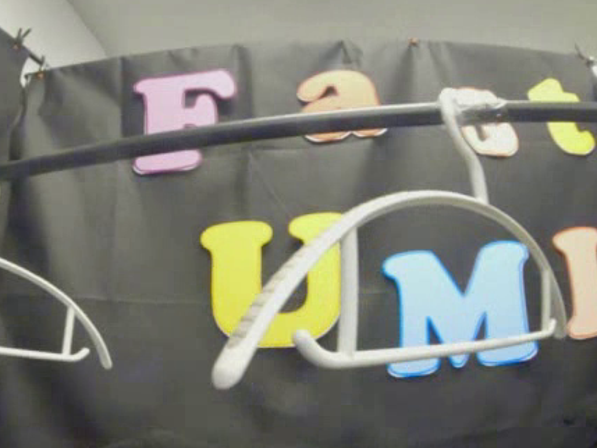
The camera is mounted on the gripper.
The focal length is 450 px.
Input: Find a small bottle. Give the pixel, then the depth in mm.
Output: No small bottle in view
Input: Give the 3D distance separating the surface at 290,313 and the black rail at pixel 308,125. Report lengths in mm. No need to be exact.
Output: 640
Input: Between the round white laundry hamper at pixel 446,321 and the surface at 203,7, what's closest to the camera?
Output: Not visible
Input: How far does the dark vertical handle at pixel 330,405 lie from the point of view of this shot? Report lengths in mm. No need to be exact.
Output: No dark vertical handle in this image
